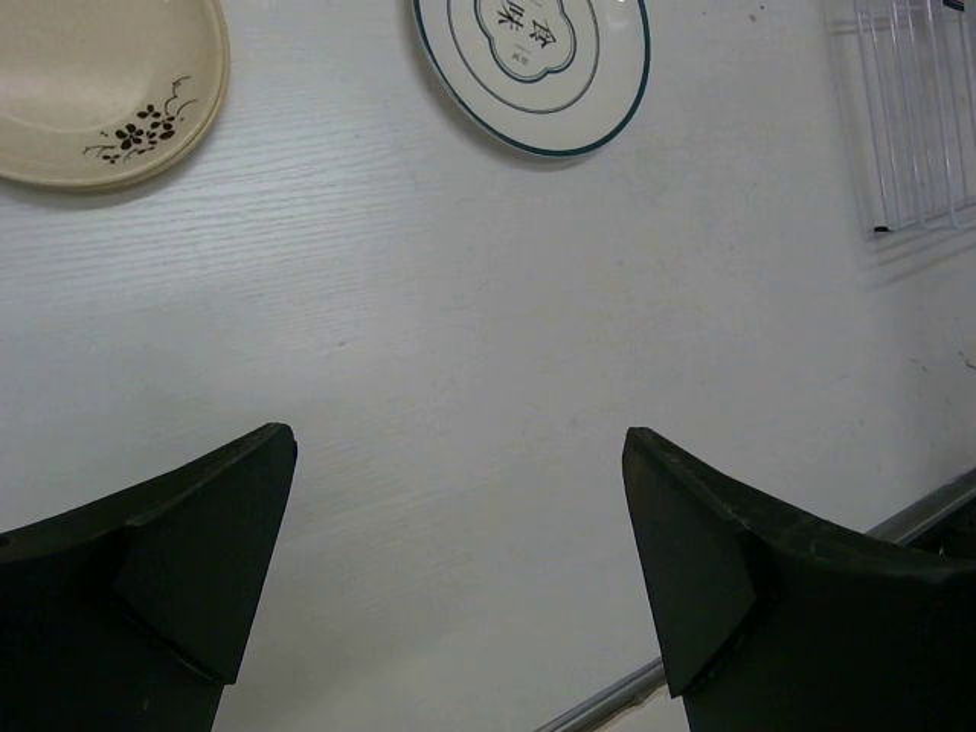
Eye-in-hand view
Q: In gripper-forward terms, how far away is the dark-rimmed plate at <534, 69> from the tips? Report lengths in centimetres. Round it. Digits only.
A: 33
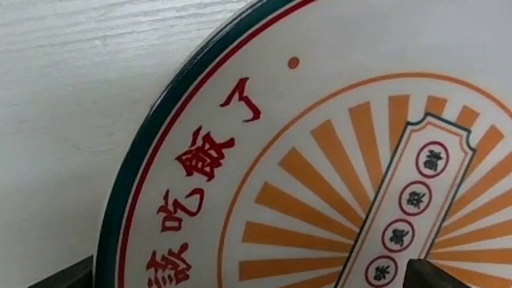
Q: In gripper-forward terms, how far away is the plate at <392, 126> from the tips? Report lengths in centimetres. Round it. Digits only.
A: 4
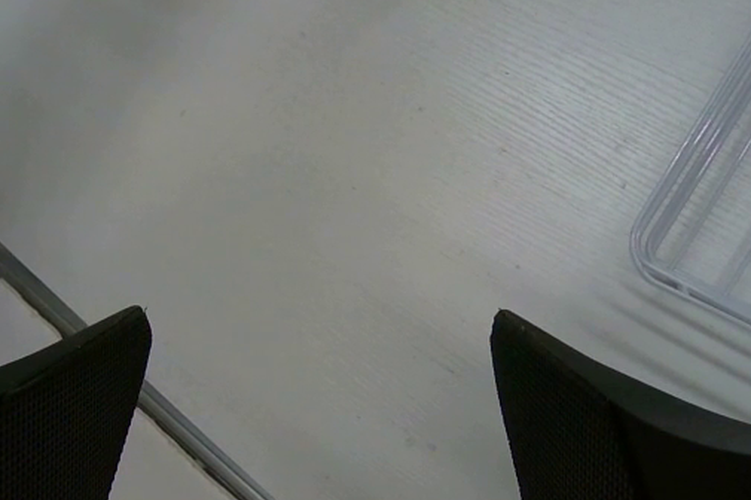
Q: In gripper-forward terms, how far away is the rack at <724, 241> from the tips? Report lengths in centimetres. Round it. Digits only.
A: 14
